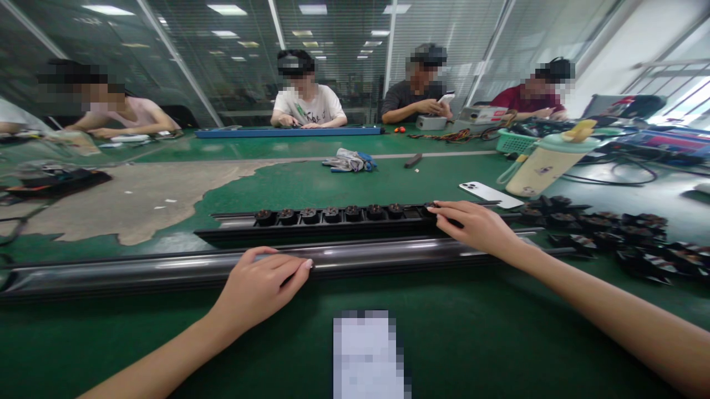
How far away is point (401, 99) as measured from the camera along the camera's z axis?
4.185ft

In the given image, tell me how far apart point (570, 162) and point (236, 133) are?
139.9 centimetres

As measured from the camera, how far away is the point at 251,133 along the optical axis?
1.012 meters

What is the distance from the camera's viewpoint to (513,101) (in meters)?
1.369

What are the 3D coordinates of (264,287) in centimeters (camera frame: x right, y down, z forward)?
(-10.3, 12.1, 19.1)

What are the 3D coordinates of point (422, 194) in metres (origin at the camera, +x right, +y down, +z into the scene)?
(0.174, -0.038, 0.468)

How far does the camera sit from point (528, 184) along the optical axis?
1.409 feet

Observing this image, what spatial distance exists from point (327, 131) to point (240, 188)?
0.763 m

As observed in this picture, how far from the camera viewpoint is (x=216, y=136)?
1.018 metres

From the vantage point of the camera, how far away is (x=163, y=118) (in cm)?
116.3

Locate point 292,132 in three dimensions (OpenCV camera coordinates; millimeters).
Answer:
(-393, -581, 1039)

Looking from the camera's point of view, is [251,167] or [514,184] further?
[251,167]

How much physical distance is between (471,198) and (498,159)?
44.1cm

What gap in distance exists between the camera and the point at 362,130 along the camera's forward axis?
1040 millimetres

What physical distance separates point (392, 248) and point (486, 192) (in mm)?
366

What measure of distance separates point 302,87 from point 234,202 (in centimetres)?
117.9

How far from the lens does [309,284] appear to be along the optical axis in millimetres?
269

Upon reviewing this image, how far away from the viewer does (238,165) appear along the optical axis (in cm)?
68.8

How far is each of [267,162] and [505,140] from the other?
99.3 cm
